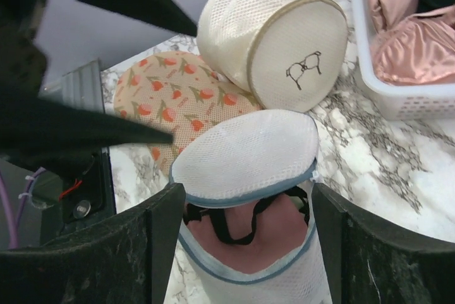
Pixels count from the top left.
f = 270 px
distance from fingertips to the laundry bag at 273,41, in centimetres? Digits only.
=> 24.8
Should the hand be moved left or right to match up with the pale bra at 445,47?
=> right
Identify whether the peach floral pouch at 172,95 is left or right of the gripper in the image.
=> left
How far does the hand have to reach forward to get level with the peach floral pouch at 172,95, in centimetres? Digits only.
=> 28.5
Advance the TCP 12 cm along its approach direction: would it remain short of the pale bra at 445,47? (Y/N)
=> Y
